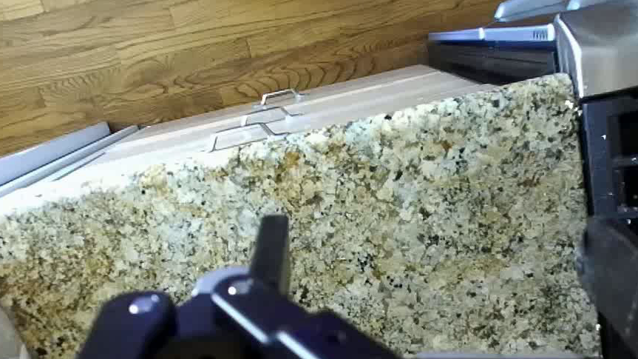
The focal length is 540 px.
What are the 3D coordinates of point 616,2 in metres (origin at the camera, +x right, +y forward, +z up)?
(0.329, 0.596, 0.196)

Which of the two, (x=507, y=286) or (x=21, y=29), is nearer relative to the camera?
(x=507, y=286)

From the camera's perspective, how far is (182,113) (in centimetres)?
152.9

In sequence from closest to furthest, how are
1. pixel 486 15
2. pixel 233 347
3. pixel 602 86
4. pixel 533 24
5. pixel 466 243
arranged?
pixel 233 347 → pixel 602 86 → pixel 466 243 → pixel 533 24 → pixel 486 15

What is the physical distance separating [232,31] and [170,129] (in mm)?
361

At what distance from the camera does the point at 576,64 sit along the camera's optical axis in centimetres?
56.5

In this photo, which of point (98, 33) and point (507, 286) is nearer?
point (507, 286)

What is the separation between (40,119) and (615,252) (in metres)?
1.652

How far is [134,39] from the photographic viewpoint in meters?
1.482

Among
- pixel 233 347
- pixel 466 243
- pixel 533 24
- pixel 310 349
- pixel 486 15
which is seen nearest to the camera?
pixel 310 349

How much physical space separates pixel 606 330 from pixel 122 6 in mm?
1351

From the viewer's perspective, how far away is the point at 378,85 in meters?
1.123

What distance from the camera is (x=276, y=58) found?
1485mm

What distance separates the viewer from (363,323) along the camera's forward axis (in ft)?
2.116

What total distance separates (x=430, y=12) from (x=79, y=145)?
0.979 m

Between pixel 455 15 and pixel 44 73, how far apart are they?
111.8 centimetres

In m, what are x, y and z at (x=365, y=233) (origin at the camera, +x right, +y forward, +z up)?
(0.053, 0.616, -0.062)

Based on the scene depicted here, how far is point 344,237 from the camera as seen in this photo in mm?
617

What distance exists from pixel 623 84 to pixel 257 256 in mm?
546

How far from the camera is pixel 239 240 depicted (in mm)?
621

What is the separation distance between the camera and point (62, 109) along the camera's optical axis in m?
1.534

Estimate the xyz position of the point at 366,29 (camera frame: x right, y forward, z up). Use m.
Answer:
(0.127, 1.460, 0.401)

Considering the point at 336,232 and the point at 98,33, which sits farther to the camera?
the point at 98,33
